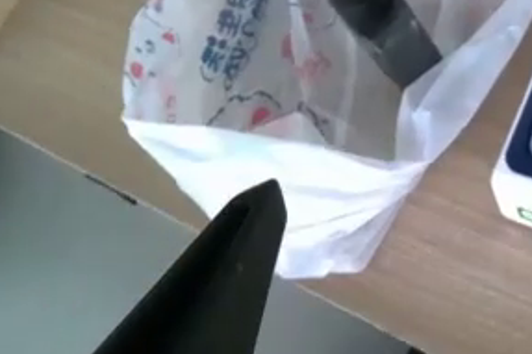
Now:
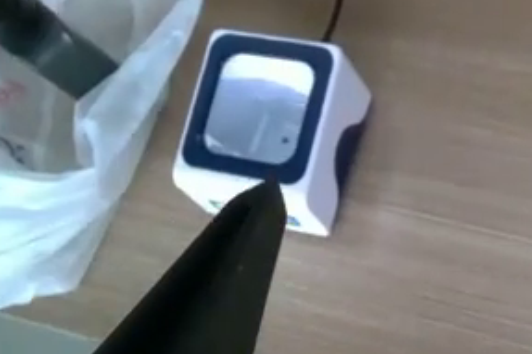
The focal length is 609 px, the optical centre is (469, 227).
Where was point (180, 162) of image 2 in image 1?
[502, 165]
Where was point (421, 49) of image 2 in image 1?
out of view
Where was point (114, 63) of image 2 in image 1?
[438, 53]
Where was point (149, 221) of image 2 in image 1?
[438, 213]
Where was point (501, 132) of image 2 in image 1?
out of view
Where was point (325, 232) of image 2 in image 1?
out of view
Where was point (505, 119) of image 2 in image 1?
out of view
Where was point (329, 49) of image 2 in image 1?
out of view
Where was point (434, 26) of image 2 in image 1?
out of view
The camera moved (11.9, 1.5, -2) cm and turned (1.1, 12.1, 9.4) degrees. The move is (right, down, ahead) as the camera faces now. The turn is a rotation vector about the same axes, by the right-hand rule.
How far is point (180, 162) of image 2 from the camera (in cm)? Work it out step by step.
In image 1: (502, 165)
Lens distortion: small
Without the rotation = (502, 165) rotated by (-1.1, -12.1, -9.4) degrees = (363, 182)
Parallax in x = 363 - 180 = 183 px
Pixels from centre = 363 - 469 = -106 px
Depth = (focal length * move right - pixels from centre * move ahead) / parallax = (609 * 11.9 - (-106) * (-2)) / 183 = (7247.1 - 212) / 183 = 7035.1 / 183 = 38.4 cm
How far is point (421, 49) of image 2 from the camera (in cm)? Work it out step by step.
In image 1: out of view, so can't triangulate
Estimated depth ~ 45.8 cm
